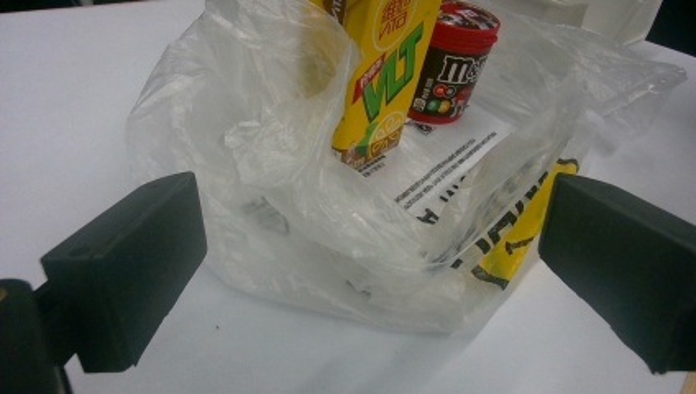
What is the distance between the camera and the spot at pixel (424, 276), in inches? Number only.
5.3
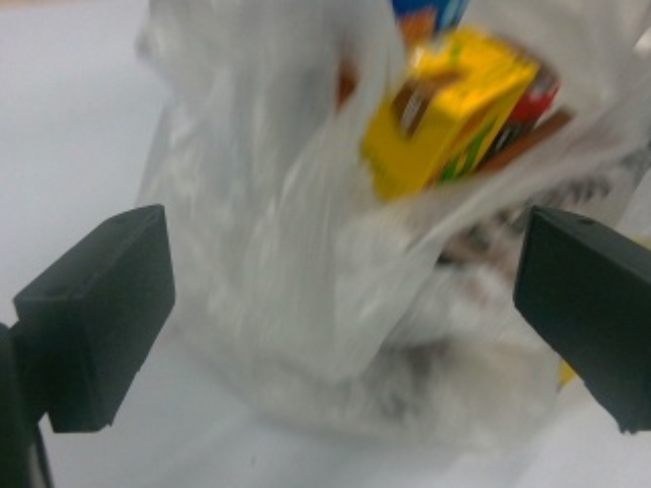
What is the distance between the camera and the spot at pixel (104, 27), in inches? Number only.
12.6
